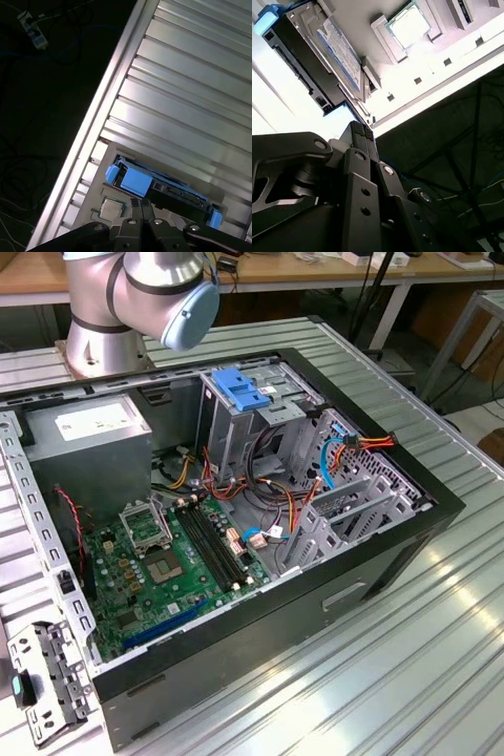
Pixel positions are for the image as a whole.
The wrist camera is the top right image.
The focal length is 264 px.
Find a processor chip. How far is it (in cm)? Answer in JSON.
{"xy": [412, 20], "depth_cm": 27.9}
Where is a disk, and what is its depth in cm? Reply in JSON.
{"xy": [330, 56], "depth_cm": 19.8}
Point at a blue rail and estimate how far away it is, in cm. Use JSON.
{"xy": [270, 17], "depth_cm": 15.4}
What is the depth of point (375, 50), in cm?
30.8
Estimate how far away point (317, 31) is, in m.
0.20
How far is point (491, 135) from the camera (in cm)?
127.2
